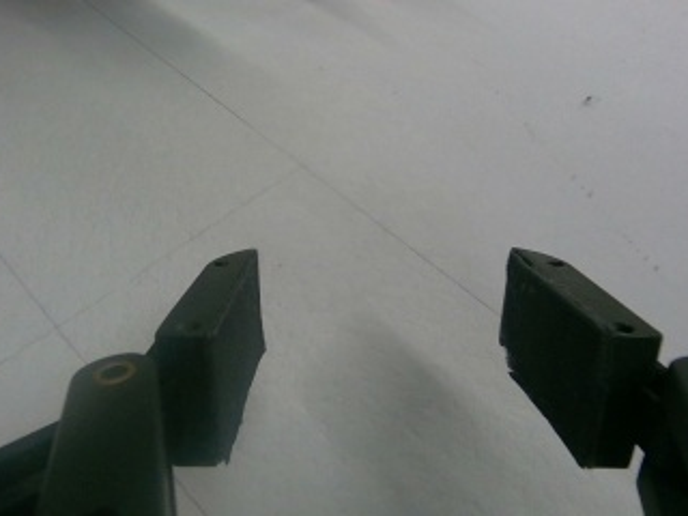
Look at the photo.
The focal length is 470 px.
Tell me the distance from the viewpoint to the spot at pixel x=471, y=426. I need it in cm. Approximately 12.4 centimetres.
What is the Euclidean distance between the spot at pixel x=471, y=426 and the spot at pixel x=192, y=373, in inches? 3.3 inches or so.
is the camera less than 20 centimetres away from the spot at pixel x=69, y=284 yes
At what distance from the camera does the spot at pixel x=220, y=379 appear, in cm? It's roughly 7.3 centimetres from the lens.
